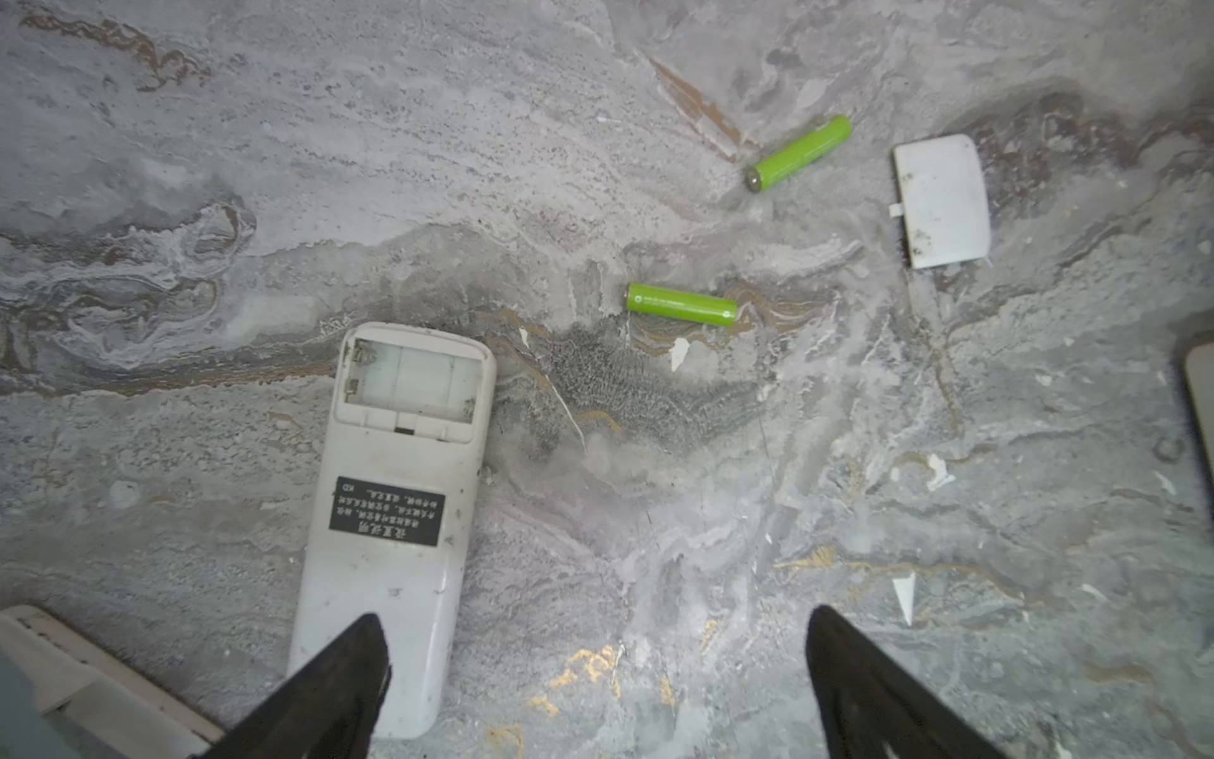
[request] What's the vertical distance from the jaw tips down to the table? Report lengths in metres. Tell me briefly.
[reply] The drop is 0.074 m.
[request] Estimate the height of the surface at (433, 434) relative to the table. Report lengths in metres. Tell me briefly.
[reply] It's 0.016 m up.
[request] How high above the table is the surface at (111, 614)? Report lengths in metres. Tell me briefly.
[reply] It's 0.000 m up.
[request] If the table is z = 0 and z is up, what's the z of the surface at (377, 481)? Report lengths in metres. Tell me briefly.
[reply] Its height is 0.018 m.
